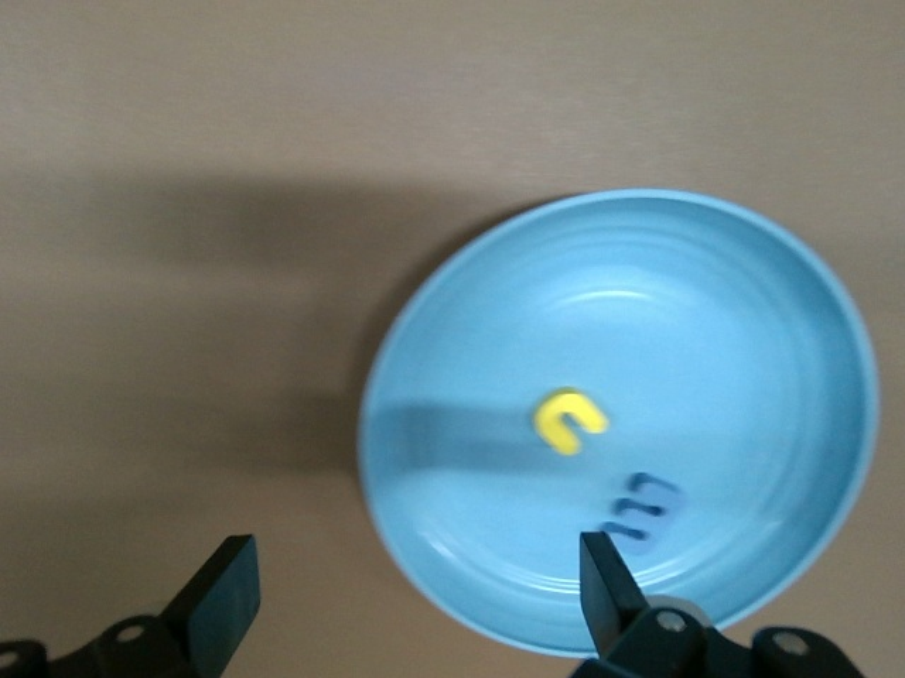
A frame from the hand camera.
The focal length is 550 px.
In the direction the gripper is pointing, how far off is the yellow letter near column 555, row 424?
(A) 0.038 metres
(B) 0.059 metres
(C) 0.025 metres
(B) 0.059 metres
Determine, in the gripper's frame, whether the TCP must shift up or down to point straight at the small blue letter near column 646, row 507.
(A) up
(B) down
(B) down
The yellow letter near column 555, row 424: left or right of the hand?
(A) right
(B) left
(A) right
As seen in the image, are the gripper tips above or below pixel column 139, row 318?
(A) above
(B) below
(B) below
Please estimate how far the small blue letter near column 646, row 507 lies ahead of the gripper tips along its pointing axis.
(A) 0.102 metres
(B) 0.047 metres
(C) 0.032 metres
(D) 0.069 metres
(D) 0.069 metres
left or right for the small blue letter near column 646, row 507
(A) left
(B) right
(B) right
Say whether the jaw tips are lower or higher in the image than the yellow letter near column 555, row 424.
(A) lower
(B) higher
(A) lower
